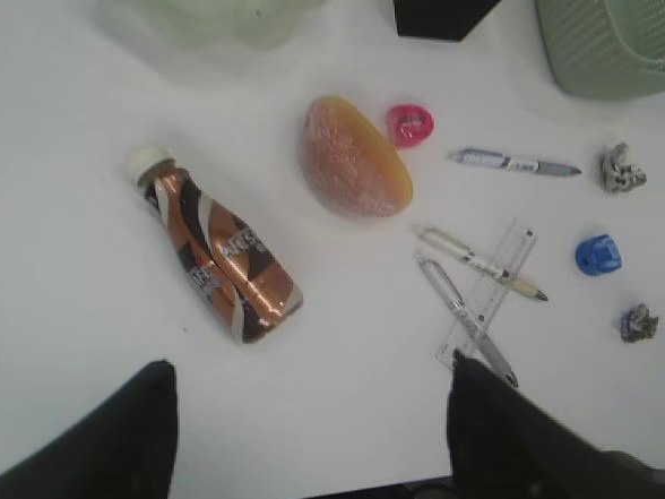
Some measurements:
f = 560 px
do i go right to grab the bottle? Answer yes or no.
no
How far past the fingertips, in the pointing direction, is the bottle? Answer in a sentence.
The approach depth from the fingertips to the bottle is about 9.9 inches.
